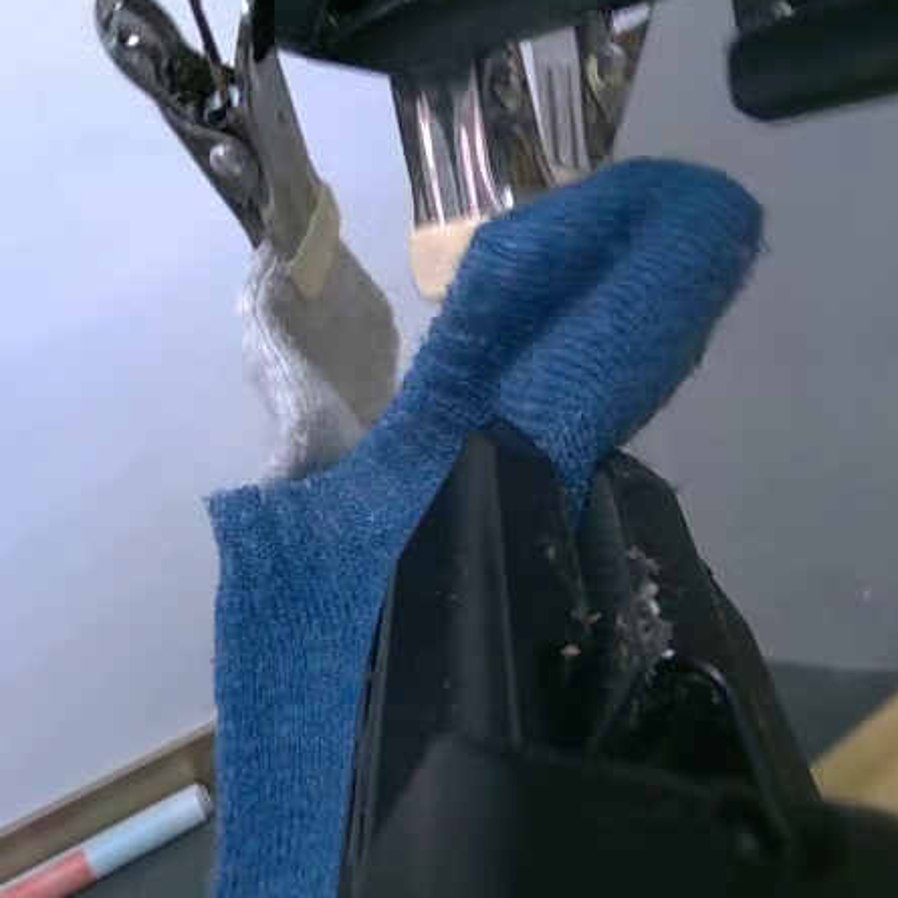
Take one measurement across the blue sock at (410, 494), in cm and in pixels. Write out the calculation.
Physical span ≈ 9.9 cm
Opposite edges: (215, 781), (638, 161)
Apparent span = sqrt((638 - 215)^2 + (781 - 161)^2) = 751 px
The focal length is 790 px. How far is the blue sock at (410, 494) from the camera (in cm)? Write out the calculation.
Depth = focal length * physical span / apparent span = 790 * 9.9 / 751 = 10.4 cm
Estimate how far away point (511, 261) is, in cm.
9.9
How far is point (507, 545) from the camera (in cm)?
6.8
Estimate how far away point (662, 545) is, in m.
0.076
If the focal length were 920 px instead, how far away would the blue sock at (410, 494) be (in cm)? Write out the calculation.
Depth = focal length * physical span / apparent span = 920 * 9.9 / 751 = 12.1 cm
